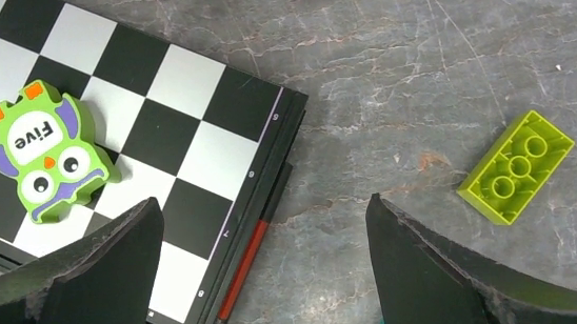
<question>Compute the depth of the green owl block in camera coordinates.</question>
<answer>around 0.242 metres</answer>
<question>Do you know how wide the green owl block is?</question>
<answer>around 0.052 metres</answer>
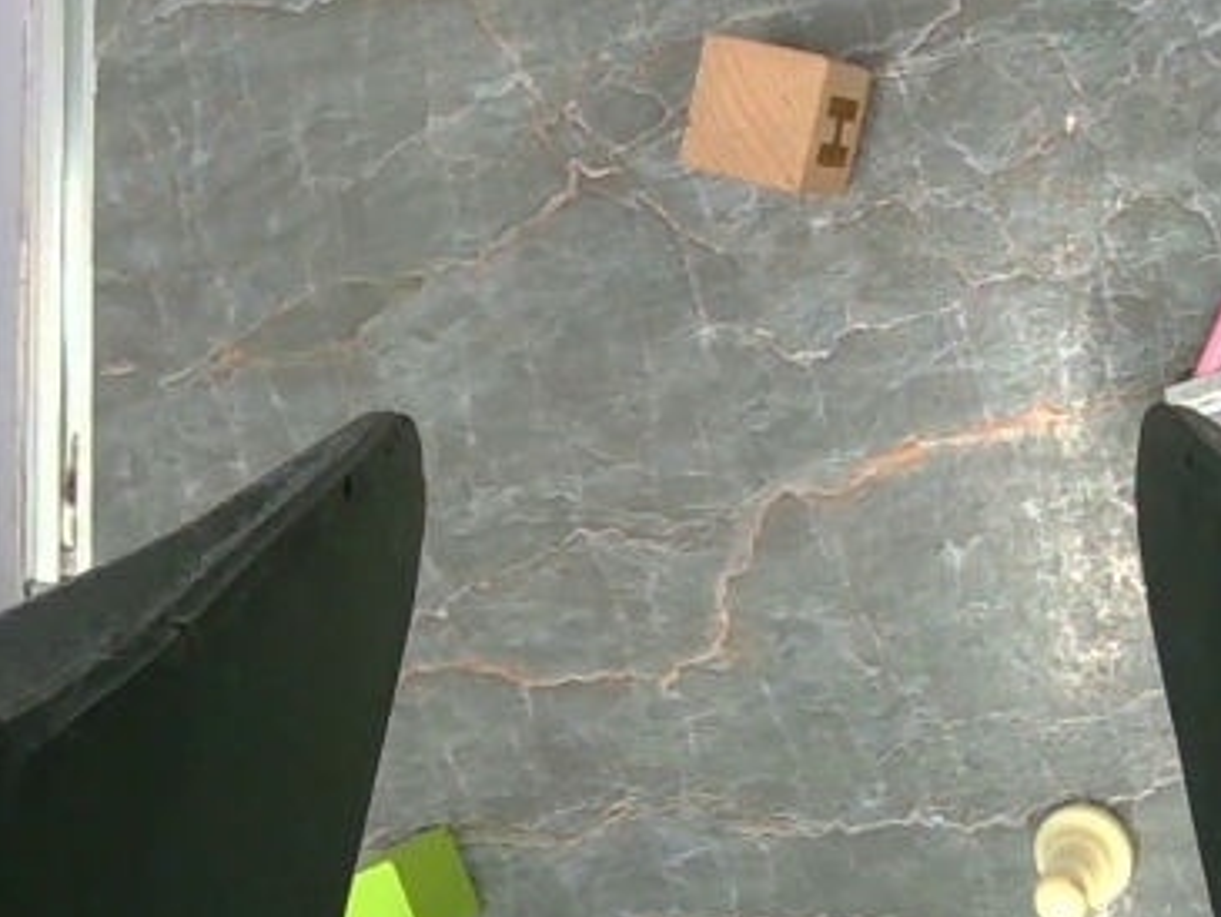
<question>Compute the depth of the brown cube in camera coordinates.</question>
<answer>around 0.311 metres</answer>
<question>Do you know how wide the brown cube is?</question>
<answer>around 0.037 metres</answer>
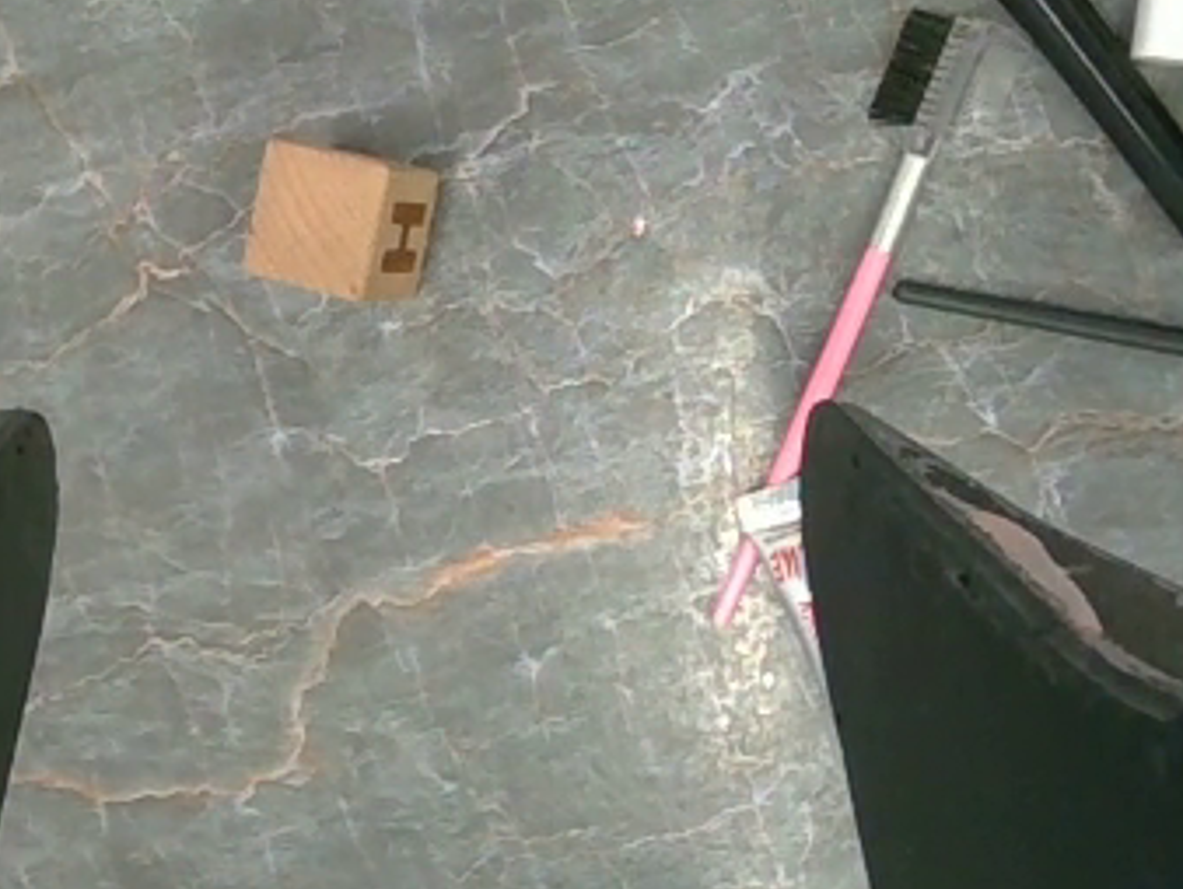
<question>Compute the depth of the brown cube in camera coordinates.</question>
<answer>around 0.320 metres</answer>
